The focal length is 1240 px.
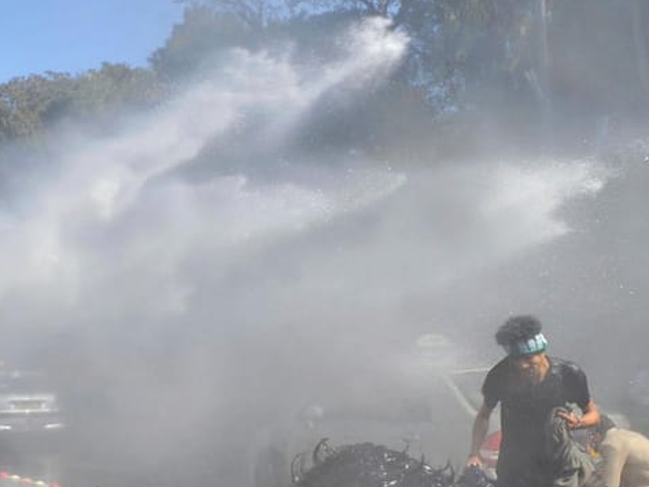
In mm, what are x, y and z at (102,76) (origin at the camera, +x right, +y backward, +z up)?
(-7298, -40275, 5473)

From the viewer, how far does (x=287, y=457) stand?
11135 millimetres

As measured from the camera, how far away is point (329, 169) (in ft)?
65.9

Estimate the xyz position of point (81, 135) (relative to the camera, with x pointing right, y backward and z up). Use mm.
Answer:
(-4943, -24906, 2200)

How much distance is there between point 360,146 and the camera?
22328 millimetres

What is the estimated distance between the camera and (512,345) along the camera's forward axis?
668cm

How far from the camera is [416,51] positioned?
2414cm

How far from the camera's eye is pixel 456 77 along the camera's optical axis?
2363 cm

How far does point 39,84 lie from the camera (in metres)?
44.0

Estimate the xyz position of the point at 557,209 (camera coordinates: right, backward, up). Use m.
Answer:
(3.32, -18.09, 0.48)

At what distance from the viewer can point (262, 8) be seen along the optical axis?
29993 millimetres

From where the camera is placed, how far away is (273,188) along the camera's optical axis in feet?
63.7
